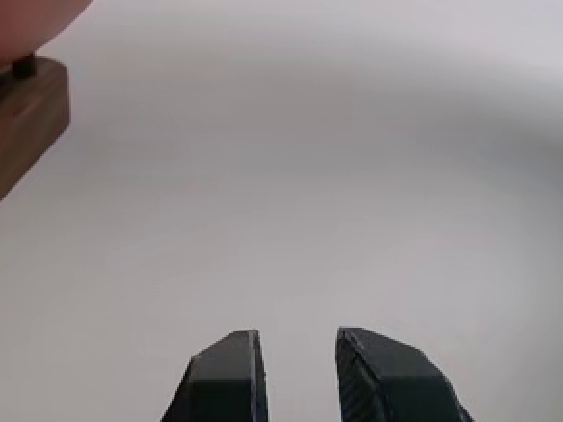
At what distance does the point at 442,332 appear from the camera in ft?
0.646

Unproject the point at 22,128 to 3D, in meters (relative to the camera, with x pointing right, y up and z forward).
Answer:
(-0.079, 0.025, 0.232)

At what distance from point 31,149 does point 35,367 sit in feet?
0.297

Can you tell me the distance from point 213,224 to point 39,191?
5.3cm

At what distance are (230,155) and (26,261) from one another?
8.4cm

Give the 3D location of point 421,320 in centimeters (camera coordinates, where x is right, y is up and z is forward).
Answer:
(3.6, -2.9, 20.0)

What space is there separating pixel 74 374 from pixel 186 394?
98mm

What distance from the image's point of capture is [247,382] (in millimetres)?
79

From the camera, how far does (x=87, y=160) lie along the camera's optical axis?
244 mm

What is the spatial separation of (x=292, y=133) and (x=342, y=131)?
0.063 feet

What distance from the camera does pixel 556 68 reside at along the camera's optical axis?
0.360 metres

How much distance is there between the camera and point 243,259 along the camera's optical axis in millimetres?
211

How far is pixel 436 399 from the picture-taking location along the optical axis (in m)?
0.076

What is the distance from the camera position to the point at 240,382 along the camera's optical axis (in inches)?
3.09

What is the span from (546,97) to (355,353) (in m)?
0.271

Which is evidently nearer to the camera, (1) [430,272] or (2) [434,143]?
(1) [430,272]

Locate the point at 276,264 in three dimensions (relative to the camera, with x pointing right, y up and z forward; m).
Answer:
(-0.001, -0.015, 0.211)

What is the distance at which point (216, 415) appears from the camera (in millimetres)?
73

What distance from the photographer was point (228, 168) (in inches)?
9.86
